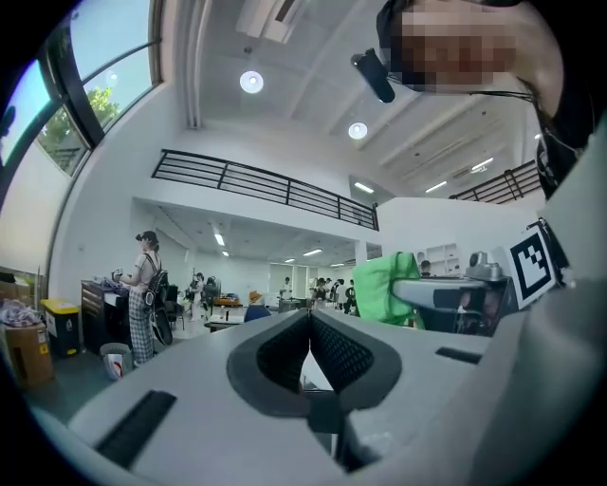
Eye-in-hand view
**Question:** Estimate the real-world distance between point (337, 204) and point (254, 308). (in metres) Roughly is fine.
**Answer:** roughly 3.2 m

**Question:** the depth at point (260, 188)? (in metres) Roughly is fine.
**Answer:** roughly 2.9 m

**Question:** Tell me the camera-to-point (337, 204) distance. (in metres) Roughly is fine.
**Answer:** roughly 3.8 m

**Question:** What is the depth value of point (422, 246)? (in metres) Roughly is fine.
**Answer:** roughly 2.7 m

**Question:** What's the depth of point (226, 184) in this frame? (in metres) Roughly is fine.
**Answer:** roughly 2.6 m

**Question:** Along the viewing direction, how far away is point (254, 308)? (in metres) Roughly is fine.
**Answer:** roughly 1.9 m

